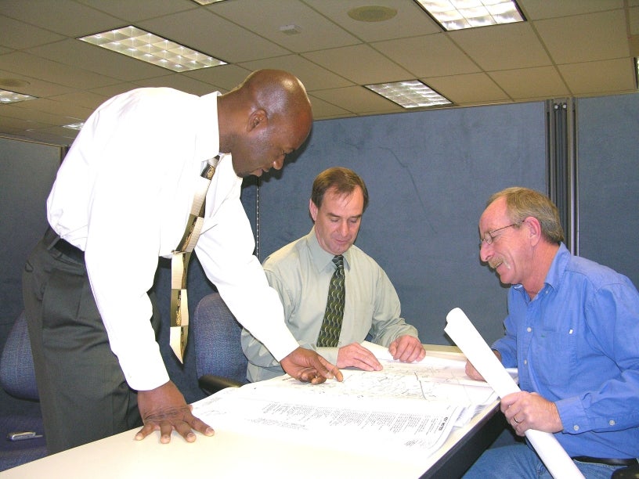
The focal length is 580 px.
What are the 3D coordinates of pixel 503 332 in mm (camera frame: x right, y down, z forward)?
(667, 336, 2098)

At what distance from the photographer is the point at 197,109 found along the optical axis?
1.34m

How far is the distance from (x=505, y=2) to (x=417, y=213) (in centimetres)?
303

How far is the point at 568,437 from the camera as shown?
1435mm

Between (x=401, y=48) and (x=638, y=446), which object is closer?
(x=638, y=446)

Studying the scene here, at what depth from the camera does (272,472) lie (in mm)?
897

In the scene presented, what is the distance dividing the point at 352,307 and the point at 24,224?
1.69 meters

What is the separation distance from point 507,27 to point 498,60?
3.05 feet

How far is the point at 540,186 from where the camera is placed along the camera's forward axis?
2.05 metres

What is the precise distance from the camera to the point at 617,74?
6184 mm

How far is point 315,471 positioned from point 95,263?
597mm

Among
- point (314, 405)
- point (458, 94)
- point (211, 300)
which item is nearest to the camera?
point (314, 405)

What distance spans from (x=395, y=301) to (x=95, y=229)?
130 centimetres

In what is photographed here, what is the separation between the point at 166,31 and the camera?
16.6 feet

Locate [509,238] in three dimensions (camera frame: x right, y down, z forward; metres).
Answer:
(0.52, 0.00, 1.58)

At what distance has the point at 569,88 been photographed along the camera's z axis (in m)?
6.74

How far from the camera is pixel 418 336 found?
223 centimetres

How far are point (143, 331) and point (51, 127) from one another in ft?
30.8

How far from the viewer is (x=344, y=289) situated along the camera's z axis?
2139mm

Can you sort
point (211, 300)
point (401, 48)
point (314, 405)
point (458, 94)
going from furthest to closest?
1. point (458, 94)
2. point (401, 48)
3. point (211, 300)
4. point (314, 405)

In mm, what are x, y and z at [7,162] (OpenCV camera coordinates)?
(-1461, -361, 2715)

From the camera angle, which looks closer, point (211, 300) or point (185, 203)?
point (185, 203)

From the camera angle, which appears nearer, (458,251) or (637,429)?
(637,429)
